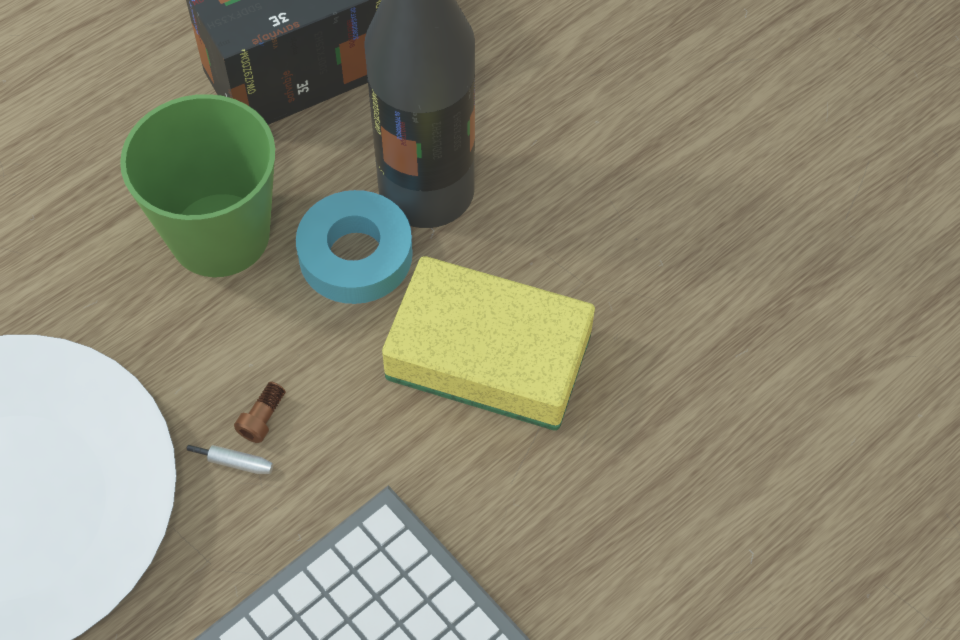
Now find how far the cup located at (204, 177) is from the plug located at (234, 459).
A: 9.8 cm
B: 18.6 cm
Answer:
B
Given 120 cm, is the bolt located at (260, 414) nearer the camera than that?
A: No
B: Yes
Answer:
B
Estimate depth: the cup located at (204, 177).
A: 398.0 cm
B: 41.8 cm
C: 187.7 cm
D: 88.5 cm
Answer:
D
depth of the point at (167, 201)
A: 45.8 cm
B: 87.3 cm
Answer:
B
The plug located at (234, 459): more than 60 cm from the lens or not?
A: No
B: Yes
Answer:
B
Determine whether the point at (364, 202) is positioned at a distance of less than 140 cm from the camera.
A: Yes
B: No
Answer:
A
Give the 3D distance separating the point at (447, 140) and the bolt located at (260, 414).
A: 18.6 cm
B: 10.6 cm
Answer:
A
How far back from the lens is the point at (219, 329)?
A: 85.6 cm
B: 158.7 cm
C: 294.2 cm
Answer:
A
